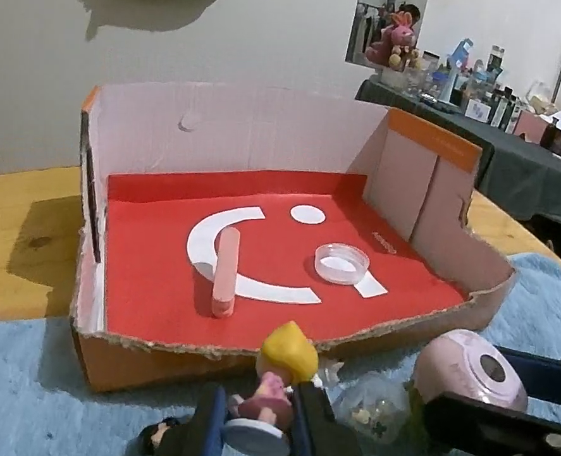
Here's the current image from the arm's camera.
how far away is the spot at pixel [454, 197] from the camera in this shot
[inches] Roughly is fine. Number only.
12

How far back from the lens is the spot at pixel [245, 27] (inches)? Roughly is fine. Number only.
46

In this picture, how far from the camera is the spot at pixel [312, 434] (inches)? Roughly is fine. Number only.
3

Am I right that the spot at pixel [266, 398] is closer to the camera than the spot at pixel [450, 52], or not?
yep

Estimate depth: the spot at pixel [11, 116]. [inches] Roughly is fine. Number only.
41

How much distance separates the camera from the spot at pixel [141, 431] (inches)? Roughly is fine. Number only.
6

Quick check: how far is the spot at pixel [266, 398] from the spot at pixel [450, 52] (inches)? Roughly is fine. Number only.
67

